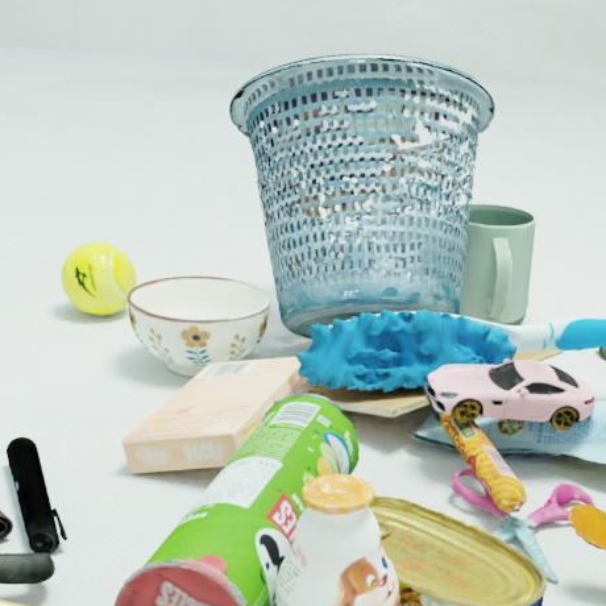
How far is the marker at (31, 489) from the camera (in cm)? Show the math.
Edge pixels: (18, 438), (50, 554)
Actual size parallel to the image plane ≈ 7.6 cm
Size in pixels = √((50 − 18)² + (554 − 438)²) = 120 px
Focal length ≈ 1210 px
Distance from the camera = focal length × actual size ÷ size in pixels = 1210 × 7.6 ÷ 120 = 76.6 cm
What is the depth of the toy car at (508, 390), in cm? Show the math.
Edge pixels: (425, 382), (594, 400)
Actual size parallel to the image plane ≈ 11.9 cm
Size in pixels = √((594 − 425)² + (400 − 382)²) = 170 px
Distance from the camera = focal length × actual size ÷ size in pixels = 1210 × 11.9 ÷ 170 = 84.7 cm
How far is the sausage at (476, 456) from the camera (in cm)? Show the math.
Edge pixels: (458, 403), (515, 512)
Actual size parallel to the image plane ≈ 8.4 cm
Size in pixels = √((515 − 458)² + (512 − 403)²) = 123 px
Distance from the camera = focal length × actual size ÷ size in pixels = 1210 × 8.4 ÷ 123 = 82.6 cm
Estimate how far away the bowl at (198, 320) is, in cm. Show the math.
Edge pixels: (127, 310), (269, 310)
Actual size parallel to the image plane ≈ 11.7 cm
Size in pixels = 269 − 127 = 142 px
Distance from the camera = focal length × actual size ÷ size in pixels = 1210 × 11.7 ÷ 142 = 99.7 cm
